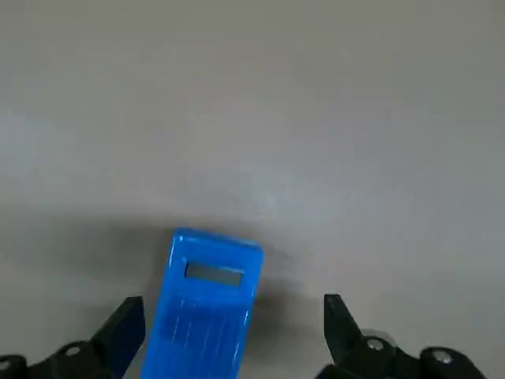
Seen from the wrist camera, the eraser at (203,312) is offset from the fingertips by 1.7 centimeters left.
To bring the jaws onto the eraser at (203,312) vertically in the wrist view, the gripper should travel 1.0 centimeters down.
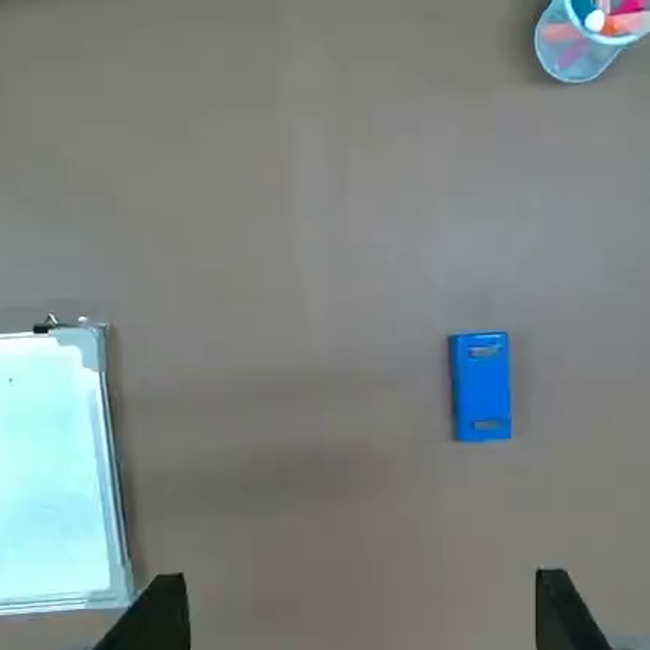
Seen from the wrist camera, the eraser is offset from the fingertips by 8.6 centimeters right.
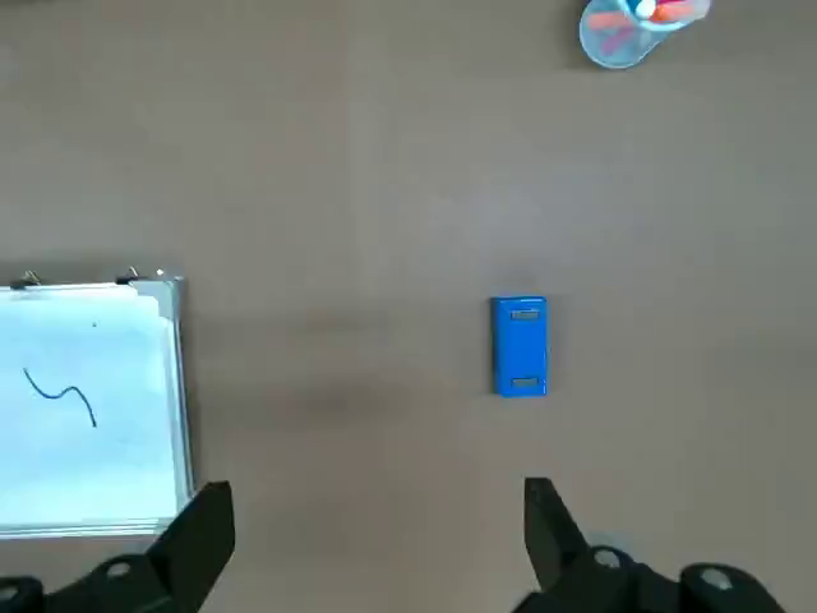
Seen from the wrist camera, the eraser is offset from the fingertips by 12.3 centimeters right.
